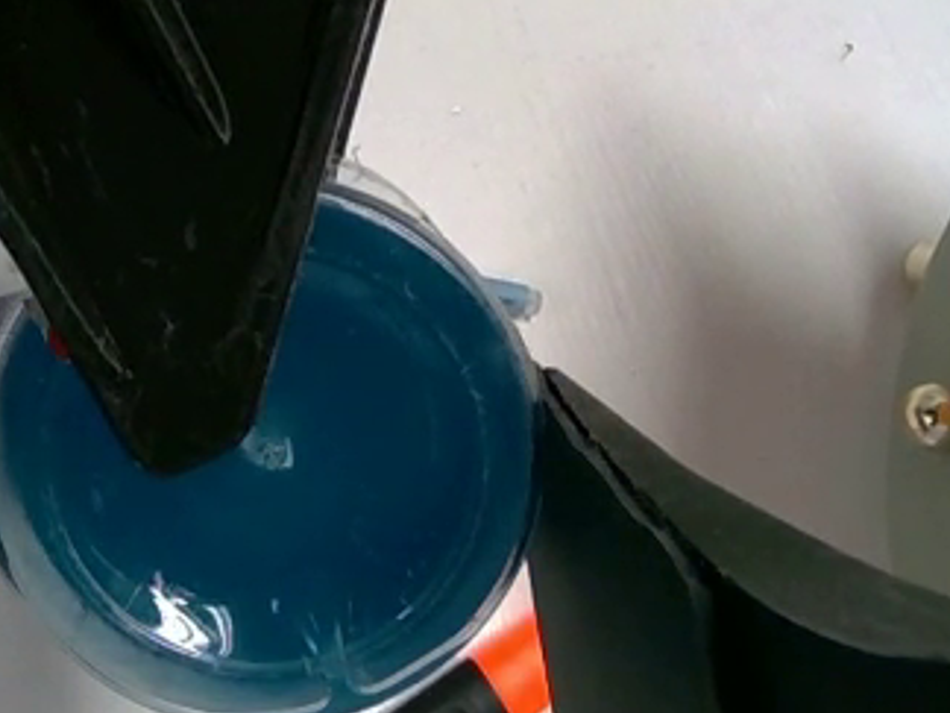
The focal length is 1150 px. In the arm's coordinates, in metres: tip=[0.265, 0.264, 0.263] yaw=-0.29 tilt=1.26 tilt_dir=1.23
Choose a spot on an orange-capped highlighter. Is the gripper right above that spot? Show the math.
Orange-capped highlighter: at (494, 690)
Spot straight below the gripper: (266, 394)
Gap right in the image ~ 0.103 m
Gap up in the image ~ -0.032 m
Image right, in the arm's axes = (cos(yaw), sin(yaw)) = (cos(-0.29), sin(-0.29)) = (0.958, -0.286)
Image up, in the arm's axes = (-sin(yaw), cos(yaw)) = (0.286, 0.958)
Move = gap right * image right + gap up * image up = 0.103 * (0.958, -0.286) + (-0.032) * (0.286, 0.958) = (0.090, -0.060) m
Goal = tip + move = (0.265, 0.264) + (0.090, -0.060) = (0.355, 0.204) m
Distance to move = sqrt(0.090**2 + (-0.060)**2) = 0.108 m
Lined up (within 0.02 m)? 0.108 >= 0.02, so no
